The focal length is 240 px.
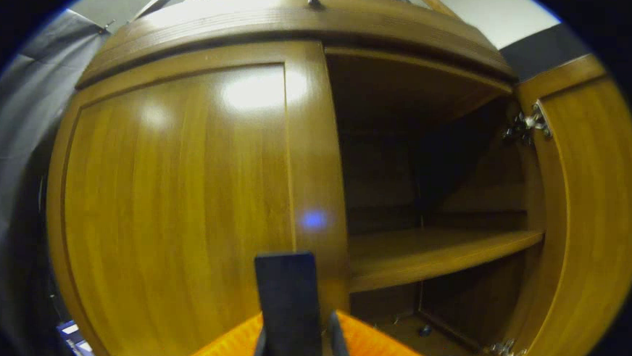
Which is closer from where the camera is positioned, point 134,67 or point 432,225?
point 134,67

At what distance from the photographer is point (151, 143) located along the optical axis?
130 mm

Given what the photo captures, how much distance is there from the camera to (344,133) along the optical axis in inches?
18.41

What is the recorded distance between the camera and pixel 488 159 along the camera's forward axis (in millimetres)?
292

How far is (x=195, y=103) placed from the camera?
0.14m

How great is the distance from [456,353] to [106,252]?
0.55 metres

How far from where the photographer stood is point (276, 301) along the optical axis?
8.9cm

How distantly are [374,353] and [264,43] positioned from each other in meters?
0.24

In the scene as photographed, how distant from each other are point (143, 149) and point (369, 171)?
42.9 cm

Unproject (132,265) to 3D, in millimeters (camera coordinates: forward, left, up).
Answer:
(111, 126, -63)

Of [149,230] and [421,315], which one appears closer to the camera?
[149,230]

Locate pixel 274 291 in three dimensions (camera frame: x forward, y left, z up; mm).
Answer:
(90, 18, -57)

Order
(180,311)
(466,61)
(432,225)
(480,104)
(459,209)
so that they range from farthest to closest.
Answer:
(432,225) → (459,209) → (480,104) → (466,61) → (180,311)

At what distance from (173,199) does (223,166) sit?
0.04m

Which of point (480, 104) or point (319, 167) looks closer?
point (319, 167)

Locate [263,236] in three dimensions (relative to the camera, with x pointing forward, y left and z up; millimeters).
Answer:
(128, 31, -38)

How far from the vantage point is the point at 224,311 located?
115mm

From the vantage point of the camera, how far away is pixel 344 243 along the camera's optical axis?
0.13 m

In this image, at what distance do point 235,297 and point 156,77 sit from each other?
0.655ft

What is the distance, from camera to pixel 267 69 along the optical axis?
152mm

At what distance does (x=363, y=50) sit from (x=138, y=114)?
0.656 feet

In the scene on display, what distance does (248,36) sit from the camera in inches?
6.14

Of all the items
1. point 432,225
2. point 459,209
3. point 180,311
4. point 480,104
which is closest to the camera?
point 180,311
